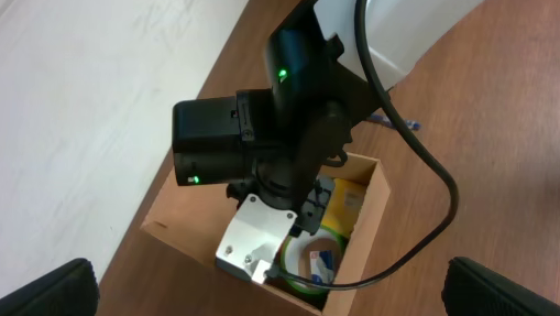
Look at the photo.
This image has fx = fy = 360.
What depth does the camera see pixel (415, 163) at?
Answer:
51.9cm
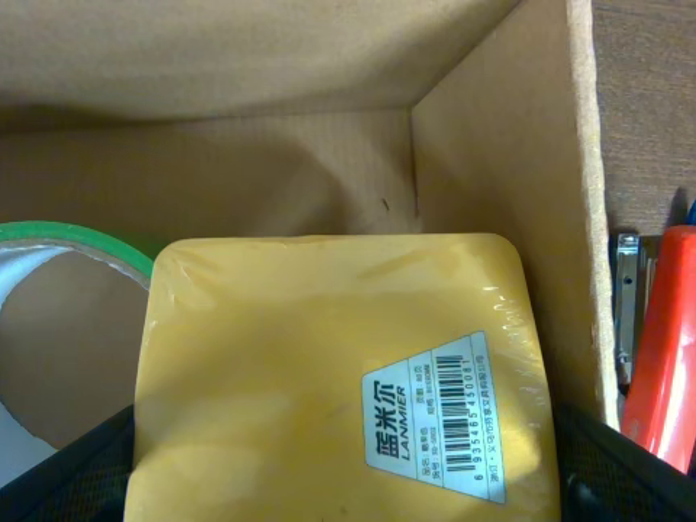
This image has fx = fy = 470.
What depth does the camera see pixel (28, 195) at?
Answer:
16.3cm
